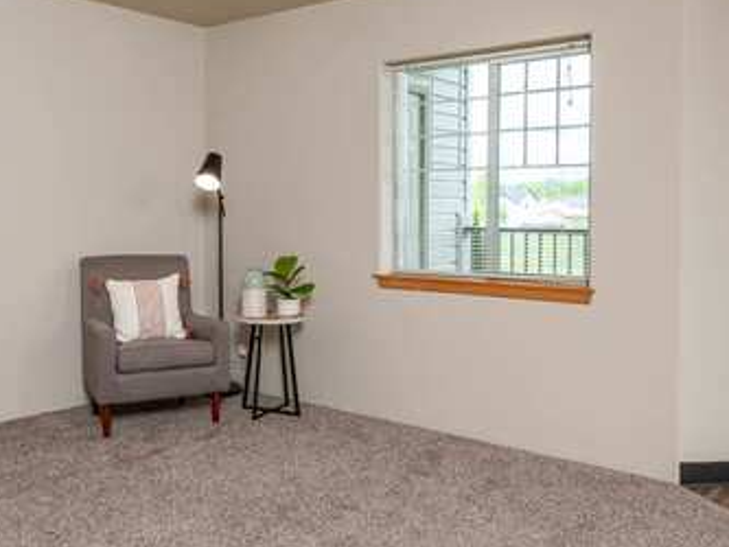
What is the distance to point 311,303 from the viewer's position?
184 inches

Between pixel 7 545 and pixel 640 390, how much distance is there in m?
2.57

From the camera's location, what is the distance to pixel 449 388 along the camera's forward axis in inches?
162

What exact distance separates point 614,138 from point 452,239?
1.23 meters

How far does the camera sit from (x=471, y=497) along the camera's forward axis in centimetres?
321

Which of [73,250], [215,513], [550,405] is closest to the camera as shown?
[215,513]

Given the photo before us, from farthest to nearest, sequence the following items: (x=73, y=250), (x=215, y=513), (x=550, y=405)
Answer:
(x=73, y=250) > (x=550, y=405) > (x=215, y=513)

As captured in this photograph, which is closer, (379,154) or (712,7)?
(712,7)

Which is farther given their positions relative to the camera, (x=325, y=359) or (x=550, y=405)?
(x=325, y=359)

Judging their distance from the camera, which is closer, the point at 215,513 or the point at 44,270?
the point at 215,513

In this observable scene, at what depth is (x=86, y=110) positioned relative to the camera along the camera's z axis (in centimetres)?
448

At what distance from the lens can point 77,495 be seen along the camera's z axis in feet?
10.4

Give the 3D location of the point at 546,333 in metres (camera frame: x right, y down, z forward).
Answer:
(0.85, 0.28, 3.76)

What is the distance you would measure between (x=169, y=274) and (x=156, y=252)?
0.43 meters

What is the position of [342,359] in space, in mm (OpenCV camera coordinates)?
(-128, 488, 4546)

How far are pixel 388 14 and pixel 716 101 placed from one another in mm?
1750

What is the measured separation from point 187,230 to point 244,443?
1.74 m

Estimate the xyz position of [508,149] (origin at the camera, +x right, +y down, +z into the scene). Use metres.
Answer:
(0.75, -0.65, 4.06)

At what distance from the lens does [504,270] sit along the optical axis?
4197mm

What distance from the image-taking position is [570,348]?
12.1 feet

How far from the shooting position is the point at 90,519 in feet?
9.61

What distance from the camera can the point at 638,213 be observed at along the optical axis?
3447 millimetres

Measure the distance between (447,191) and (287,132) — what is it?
3.43 feet
